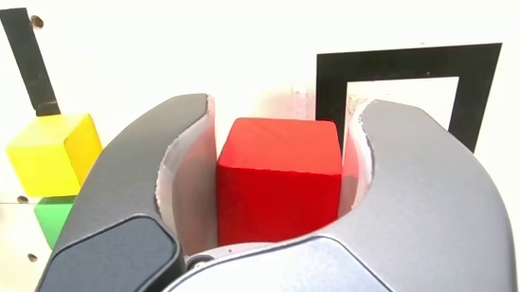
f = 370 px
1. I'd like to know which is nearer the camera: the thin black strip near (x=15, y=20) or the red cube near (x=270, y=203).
The red cube
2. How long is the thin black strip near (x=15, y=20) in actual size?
Approx. 7.2 cm
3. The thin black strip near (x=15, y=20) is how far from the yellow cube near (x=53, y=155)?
Approx. 8.7 cm
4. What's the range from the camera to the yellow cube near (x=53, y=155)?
Approx. 22.2 cm
